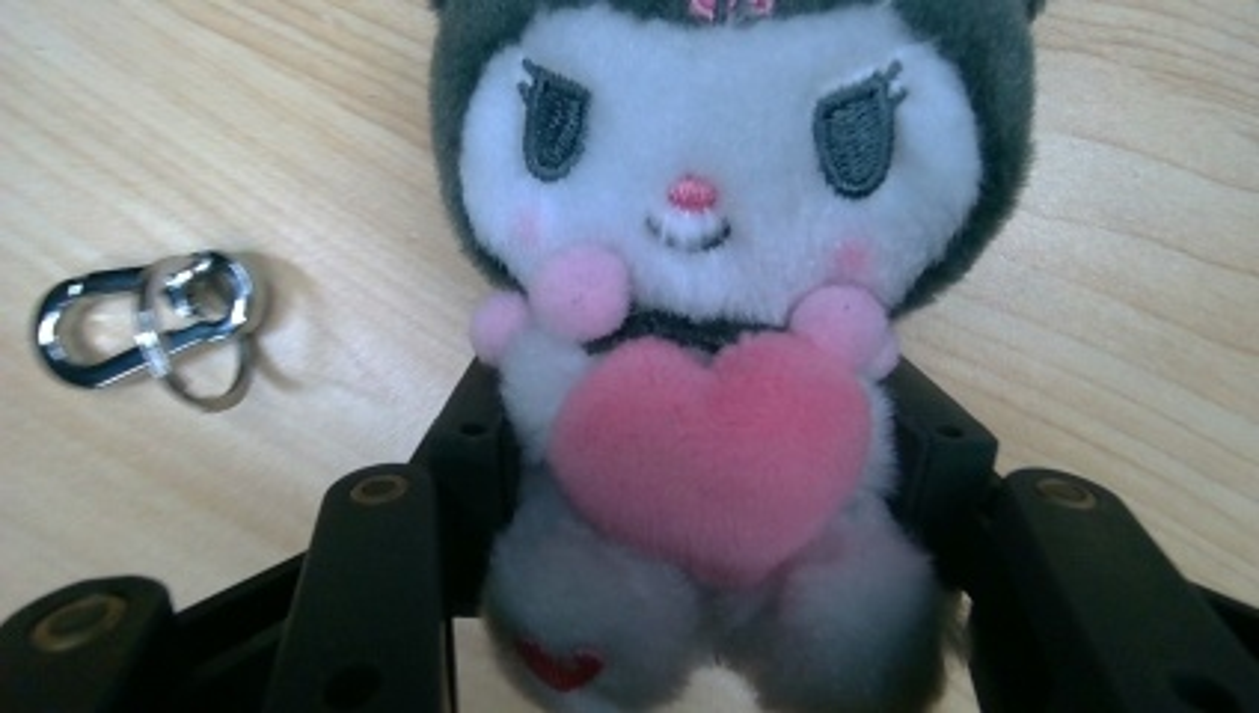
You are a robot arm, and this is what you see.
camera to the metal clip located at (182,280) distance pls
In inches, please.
Approx. 5.0 inches.
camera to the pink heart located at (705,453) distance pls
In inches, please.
Approx. 2.7 inches.
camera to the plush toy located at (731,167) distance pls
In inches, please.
Approx. 2.7 inches.
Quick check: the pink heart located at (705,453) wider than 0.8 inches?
Yes.
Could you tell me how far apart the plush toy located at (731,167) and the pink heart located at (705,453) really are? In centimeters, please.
Approx. 3.1 centimeters.
